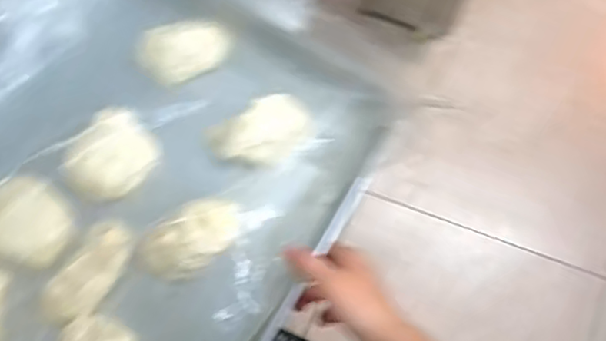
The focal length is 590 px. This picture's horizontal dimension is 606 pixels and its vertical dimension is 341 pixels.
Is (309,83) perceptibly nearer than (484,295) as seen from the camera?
Yes

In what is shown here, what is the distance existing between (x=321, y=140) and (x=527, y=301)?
998 millimetres

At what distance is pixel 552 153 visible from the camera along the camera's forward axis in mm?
1481

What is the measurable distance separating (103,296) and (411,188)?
100.1 centimetres

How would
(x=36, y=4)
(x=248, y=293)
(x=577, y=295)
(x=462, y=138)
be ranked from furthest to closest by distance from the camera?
(x=462, y=138) → (x=577, y=295) → (x=36, y=4) → (x=248, y=293)

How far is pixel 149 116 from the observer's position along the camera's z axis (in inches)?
22.46

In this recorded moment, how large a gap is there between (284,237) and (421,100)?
0.566ft

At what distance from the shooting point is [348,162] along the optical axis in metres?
0.534

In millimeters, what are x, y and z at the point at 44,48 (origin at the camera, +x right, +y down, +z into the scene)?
(-252, -119, 577)

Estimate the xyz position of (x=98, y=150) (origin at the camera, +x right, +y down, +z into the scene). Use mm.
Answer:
(-190, -18, 551)

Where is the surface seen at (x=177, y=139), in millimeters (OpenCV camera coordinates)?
(-120, -30, 565)

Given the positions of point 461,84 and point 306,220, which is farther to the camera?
point 461,84

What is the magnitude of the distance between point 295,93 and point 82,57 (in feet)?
0.705

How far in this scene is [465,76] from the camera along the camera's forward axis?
1.514m

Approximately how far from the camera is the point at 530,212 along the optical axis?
4.777 ft

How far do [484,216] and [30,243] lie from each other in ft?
3.743

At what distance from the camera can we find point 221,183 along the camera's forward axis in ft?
1.804

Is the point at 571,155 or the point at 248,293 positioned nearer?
the point at 248,293

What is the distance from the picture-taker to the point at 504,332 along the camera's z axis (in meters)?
1.334

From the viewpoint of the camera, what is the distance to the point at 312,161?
54.4 cm

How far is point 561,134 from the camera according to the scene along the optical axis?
1487 mm

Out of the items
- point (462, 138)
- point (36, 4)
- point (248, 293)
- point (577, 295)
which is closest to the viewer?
point (248, 293)

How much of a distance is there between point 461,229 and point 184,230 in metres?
1.018
